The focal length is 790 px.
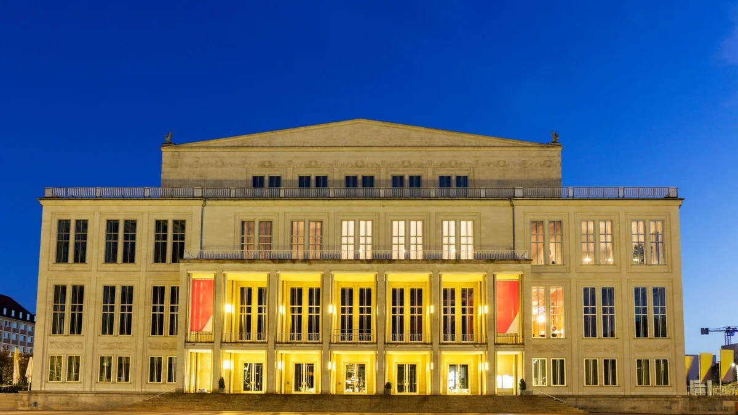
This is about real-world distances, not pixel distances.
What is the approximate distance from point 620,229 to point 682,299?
229 inches

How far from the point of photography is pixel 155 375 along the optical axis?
1966 inches

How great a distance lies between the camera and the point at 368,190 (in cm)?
5259

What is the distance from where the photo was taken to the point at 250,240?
2039 inches

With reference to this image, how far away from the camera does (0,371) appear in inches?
3024

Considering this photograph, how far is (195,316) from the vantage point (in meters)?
48.4

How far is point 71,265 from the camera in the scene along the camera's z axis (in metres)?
51.5

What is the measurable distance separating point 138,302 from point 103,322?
8.36ft

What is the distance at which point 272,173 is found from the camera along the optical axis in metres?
54.2

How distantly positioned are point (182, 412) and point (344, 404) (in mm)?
8932

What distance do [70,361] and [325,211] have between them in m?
18.8

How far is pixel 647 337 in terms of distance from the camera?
4922 cm

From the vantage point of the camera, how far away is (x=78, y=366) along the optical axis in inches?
1975

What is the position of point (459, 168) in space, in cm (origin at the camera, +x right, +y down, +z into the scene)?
(618, -264, 5394)

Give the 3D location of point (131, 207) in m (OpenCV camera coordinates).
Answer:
(-15.59, 0.00, 51.91)

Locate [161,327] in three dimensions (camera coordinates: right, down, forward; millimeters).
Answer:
(-13270, 7667, 50594)

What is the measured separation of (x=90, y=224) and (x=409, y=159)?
21604 mm

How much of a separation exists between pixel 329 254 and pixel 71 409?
17821 millimetres
